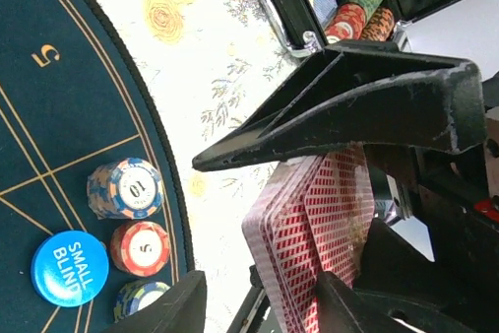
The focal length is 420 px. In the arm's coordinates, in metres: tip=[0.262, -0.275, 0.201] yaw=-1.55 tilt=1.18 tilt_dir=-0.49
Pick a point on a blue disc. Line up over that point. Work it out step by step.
Blue disc: at (71, 263)
Going straight down, the gripper lands at: (262, 274)
Error right in the picture ≈ 0.015 m, after correcting for the viewing angle (in raw pixels, the point is left of the landing spot)
Error up in the picture ≈ -0.001 m
Picture right, in the arm's axes = (cos(yaw), sin(yaw)) = (cos(-1.55), sin(-1.55)) = (0.021, -1.000)
Picture up, in the arm's axes = (-sin(yaw), cos(yaw)) = (1.000, 0.021)
Move = error right * picture right + error up * picture up = 0.015 * (0.021, -1.000) + (-0.001) * (1.000, 0.021) = (-0.001, -0.015) m
Target = tip + move = (0.262, -0.275) + (-0.001, -0.015) = (0.261, -0.290) m
Distance to move = sqrt((-0.001)^2 + (-0.015)^2) = 0.015 m
Already lined up (within 0.02 m)? 0.015 < 0.02, so yes
